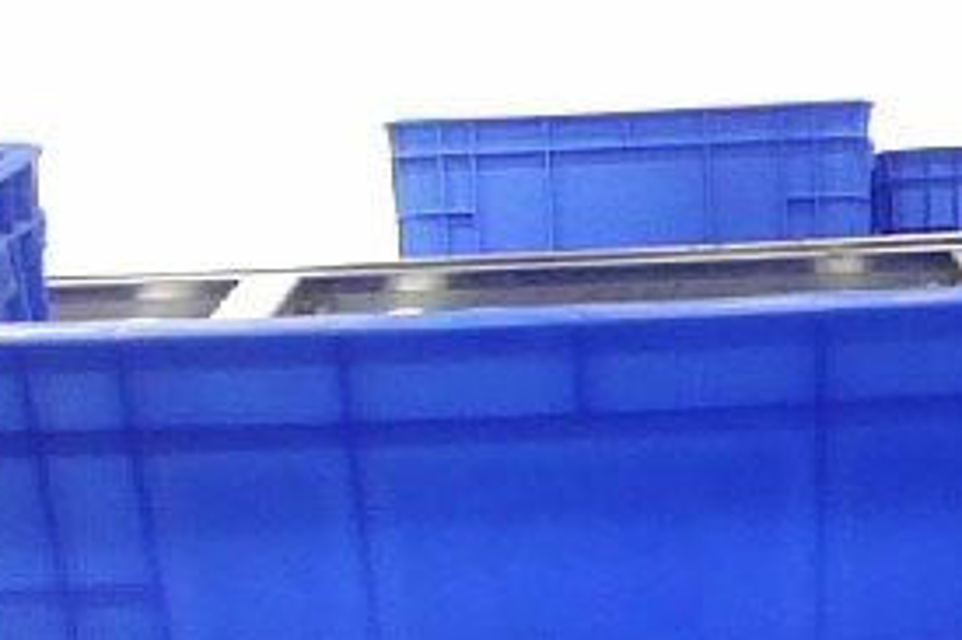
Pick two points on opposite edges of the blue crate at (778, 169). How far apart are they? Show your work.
Physical span ~ 42.7 cm
Opposite edges: (395, 189), (871, 167)
Span in the image = sqrt((871 - 395)**2 + (189 - 167)**2) = 477 px
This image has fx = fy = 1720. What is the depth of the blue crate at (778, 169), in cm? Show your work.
Distance = focal length * physical span / span in the image = 1720 * 42.7 / 477 = 154.0 cm
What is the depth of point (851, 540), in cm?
52.3
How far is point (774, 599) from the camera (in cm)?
53.1
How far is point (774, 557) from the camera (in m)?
0.525
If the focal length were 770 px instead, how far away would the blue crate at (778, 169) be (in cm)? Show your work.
Distance = focal length * physical span / span in the image = 770 * 42.7 / 477 = 68.9 cm
